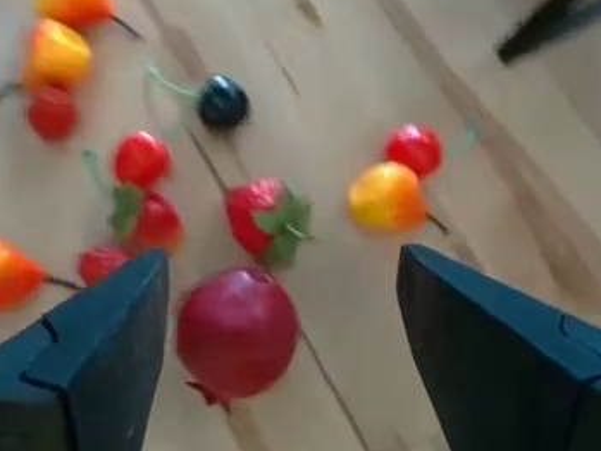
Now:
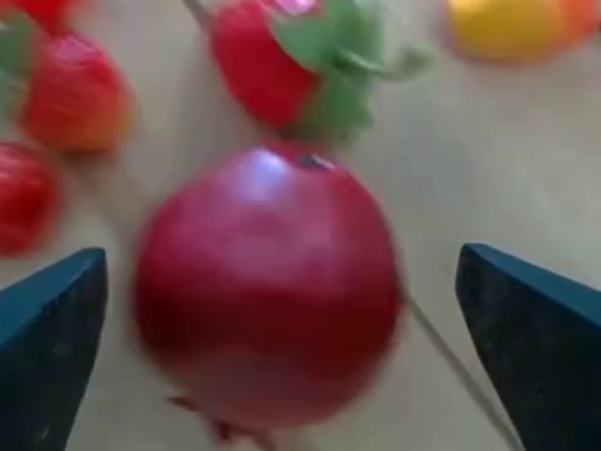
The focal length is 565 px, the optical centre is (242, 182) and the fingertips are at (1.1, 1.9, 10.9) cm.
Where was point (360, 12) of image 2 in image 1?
[295, 209]
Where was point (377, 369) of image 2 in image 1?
[283, 371]
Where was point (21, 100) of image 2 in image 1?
[128, 227]
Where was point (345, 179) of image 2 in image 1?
[275, 287]
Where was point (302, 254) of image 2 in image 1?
[253, 318]
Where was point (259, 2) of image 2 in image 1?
[249, 197]
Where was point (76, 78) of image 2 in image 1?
[158, 220]
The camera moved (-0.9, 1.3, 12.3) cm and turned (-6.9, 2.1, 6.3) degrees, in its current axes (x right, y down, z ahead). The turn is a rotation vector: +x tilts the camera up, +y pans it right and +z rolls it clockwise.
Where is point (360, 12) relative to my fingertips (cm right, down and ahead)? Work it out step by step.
Match in image 1: (295, 209)
Lens distortion: small
Without the rotation = (295, 209) rotated by (6.9, -2.1, -6.3) degrees = (273, 136)
Parallax in y = 136 - 12 = 124 px
Pixels from centre = 136 - 182 = -46 px
Depth = (focal length * move down - pixels from centre * move ahead) / parallax = (565 * 1.3 - (-46) * 12.3) / 124 = (734.5 - (-565.8)) / 124 = 1300.3 / 124 = 10.5 cm
Right of the camera = (x - centre x) * depth / focal length = (360 - 242) * 10.5 / 565 = 2.2 cm
Down from the camera = (y - centre y) * depth / focal length = (12 - 182) * 10.5 / 565 = -3.2 cm
From the fingertips = (right, down, depth) - fingertips = (2.2, -3.2, 10.5) - (1.1, 1.9, 10.9) = (1.1, -5.1, -0.4) cm
If I closed now, would that point be between the fingertips? no
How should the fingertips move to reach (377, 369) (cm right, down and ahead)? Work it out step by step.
Match in image 1: (283, 371)
Lens distortion: small
Without the rotation = (283, 371) rotated by (6.9, -2.1, -6.3) degrees = (277, 293)
Parallax in x = 277 - 377 = -100 px
Pixels from centre = 277 - 242 = 35 px
Depth = (focal length * move right - pixels from centre * move ahead) / parallax = (565 * (-0.9) - 35 * 12.3) / (-100) = (-508.5 - 430.5) / (-100) = -939 / (-100) = 9.4 cm
Right of the camera = (x - centre x) * depth / focal length = (377 - 242) * 9.4 / 565 = 2.2 cm
Down from the camera = (y - centre y) * depth / focal length = (369 - 182) * 9.4 / 565 = 3.1 cm
From the fingertips = (right, down, depth) - fingertips = (2.2, 3.1, 9.4) - (1.1, 1.9, 10.9) = (1.1, 1.2, -1.5) cm
If I closed now, would that point be between the fingertips? yes
